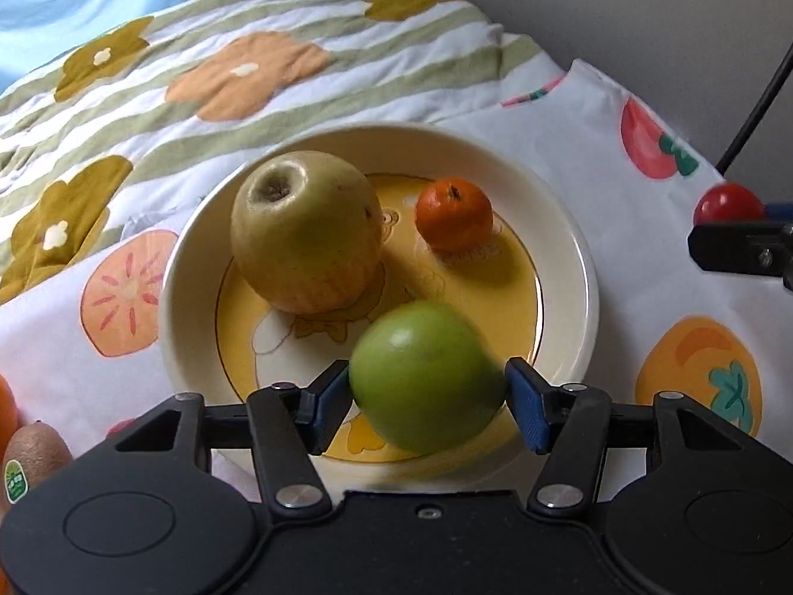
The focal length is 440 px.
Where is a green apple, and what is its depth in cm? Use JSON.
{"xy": [425, 383], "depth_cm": 12.1}
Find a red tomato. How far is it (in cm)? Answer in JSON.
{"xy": [728, 202], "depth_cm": 13.5}
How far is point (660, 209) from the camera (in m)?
0.259
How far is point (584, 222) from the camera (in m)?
0.255
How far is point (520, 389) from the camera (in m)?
0.122
